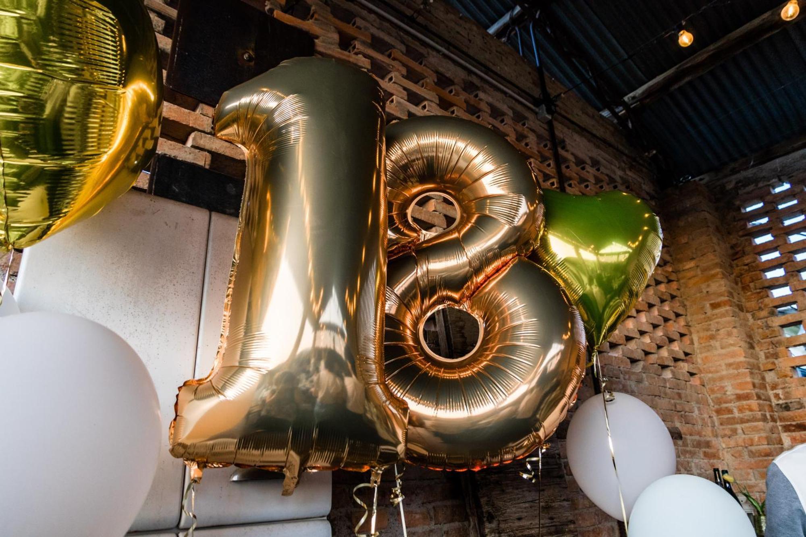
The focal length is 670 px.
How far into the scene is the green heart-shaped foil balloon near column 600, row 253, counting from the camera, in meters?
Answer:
1.721 m
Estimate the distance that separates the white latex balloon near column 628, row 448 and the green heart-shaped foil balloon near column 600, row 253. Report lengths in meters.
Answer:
0.551 m
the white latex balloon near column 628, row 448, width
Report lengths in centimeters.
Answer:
29.4 cm
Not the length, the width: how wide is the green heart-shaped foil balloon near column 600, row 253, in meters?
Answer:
0.376 m
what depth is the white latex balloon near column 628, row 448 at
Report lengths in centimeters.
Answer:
182.6 cm
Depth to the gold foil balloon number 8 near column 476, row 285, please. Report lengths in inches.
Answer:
62.7 in
